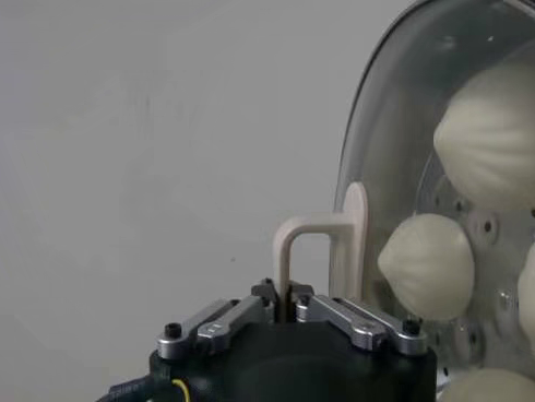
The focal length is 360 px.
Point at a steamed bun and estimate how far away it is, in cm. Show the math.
Pixel: (425, 260)
Edge pixels: (404, 220), (459, 315)
Apparent size = sqrt((459 - 404)^2 + (315 - 220)^2) = 110 px
Actual size ≈ 7.2 cm
Depth = focal length * actual size / apparent size = 360 * 7.2 / 110 = 23.6 cm
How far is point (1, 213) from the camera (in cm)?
53.8
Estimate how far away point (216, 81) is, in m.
0.52
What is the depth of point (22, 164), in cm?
53.3
